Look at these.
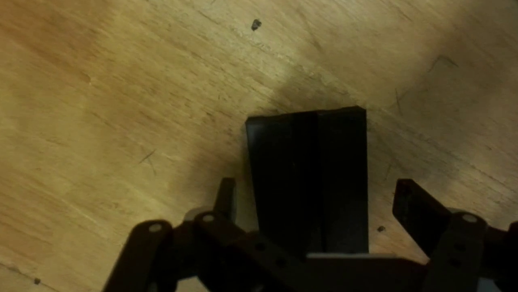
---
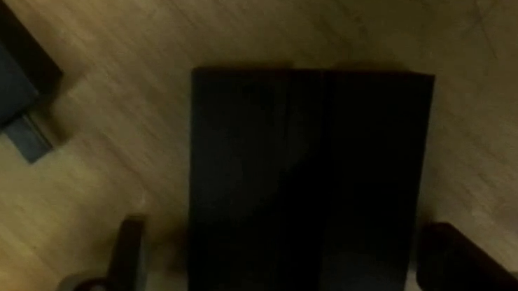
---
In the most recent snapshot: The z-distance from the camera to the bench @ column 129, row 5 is 14.2 centimetres.
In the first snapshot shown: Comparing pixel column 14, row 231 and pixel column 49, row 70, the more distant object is pixel column 14, row 231.
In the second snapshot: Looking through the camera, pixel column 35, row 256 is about 15.6 centimetres away.
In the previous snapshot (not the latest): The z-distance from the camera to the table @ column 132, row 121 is 17.6 centimetres.
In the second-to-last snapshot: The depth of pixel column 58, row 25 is 16.2 centimetres.
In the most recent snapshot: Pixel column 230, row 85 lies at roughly 13.7 centimetres from the camera.
